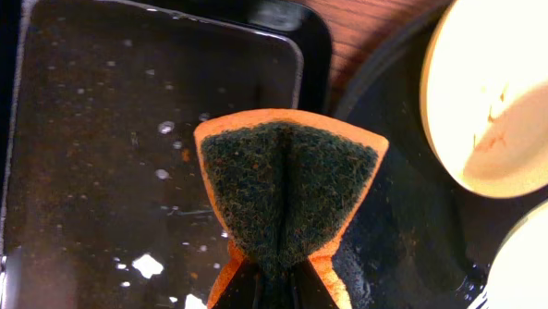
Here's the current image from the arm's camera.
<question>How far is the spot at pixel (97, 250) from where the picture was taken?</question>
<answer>192mm</answer>
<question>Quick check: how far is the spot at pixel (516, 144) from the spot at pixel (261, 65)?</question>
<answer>226mm</answer>
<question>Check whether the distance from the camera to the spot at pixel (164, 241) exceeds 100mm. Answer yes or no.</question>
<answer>Yes</answer>
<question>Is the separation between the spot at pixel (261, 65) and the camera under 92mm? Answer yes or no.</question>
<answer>No</answer>
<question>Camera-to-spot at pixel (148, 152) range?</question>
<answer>195mm</answer>
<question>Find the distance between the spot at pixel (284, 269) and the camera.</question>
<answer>80mm</answer>
